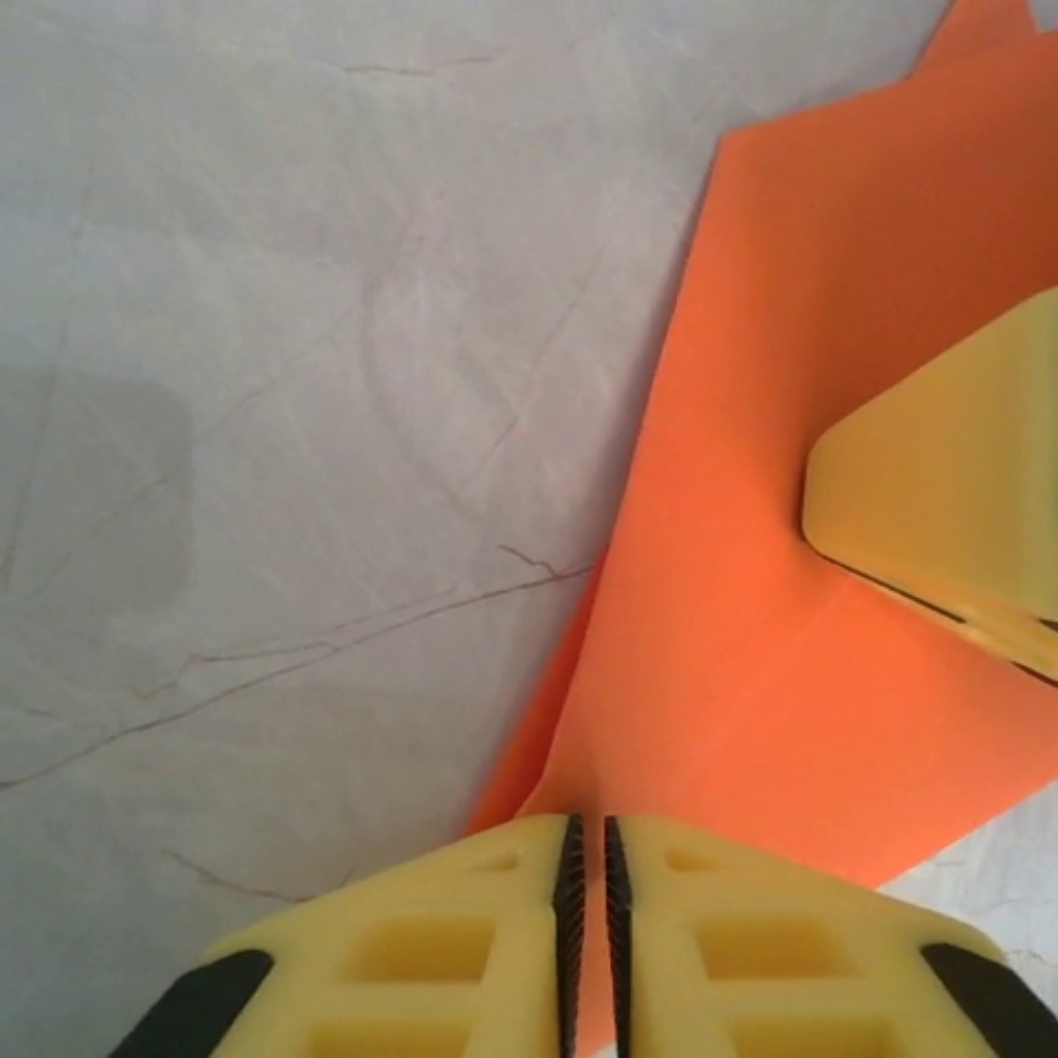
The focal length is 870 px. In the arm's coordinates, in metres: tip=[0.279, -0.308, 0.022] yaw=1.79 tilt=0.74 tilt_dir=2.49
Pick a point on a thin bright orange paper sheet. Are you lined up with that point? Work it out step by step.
Thin bright orange paper sheet: at (774, 662)
Going straight down, the gripper lands at: (563, 844)
Error right in the picture ≈ 0.032 m
Error up in the picture ≈ 0.018 m
Picture right, in the arm's axes = (cos(yaw), sin(yaw)) = (cos(1.79), sin(1.79)) = (-0.217, 0.976)
Picture up, in the arm's axes = (-sin(yaw), cos(yaw)) = (-0.976, -0.217)
Move = error right × picture right + error up × picture up = 0.032 × (-0.217, 0.976) + 0.018 × (-0.976, -0.217) = (-0.025, 0.027) m
Target = tip + move = (0.279, -0.308) + (-0.025, 0.027) = (0.254, -0.281) m
Length of the move = √((-0.025)² + 0.027²) = 0.037 m
Lined up (within 0.02 m)? 0.037 ≥ 0.02, so no
